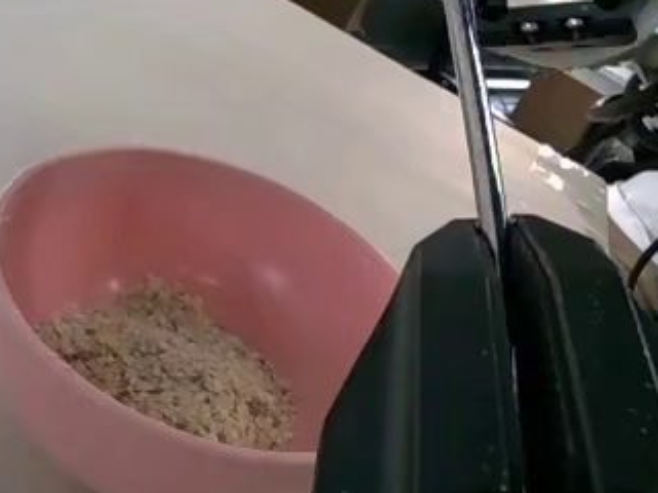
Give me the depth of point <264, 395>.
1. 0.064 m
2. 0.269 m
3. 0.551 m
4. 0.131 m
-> 2
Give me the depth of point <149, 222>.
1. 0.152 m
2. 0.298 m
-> 2
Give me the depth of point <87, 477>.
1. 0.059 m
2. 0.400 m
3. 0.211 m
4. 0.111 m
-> 3
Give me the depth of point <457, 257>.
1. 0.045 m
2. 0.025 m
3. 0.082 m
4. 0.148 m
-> 3
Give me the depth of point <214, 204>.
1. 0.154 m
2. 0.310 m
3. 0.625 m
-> 2
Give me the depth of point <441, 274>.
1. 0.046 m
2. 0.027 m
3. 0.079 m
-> 3
